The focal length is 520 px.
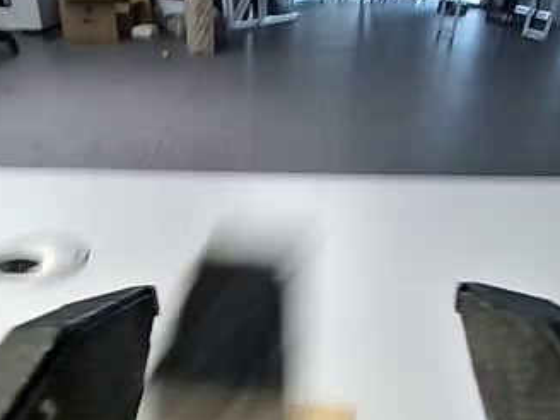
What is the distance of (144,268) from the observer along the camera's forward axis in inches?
12.17

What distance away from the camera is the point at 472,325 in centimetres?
9.1

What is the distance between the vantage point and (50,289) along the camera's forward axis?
0.948 ft

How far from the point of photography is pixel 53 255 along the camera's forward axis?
32.0 centimetres

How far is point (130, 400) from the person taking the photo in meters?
0.085

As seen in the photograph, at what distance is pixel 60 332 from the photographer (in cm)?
7.0

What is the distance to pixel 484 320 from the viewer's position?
85 mm

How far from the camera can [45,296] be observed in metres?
0.284
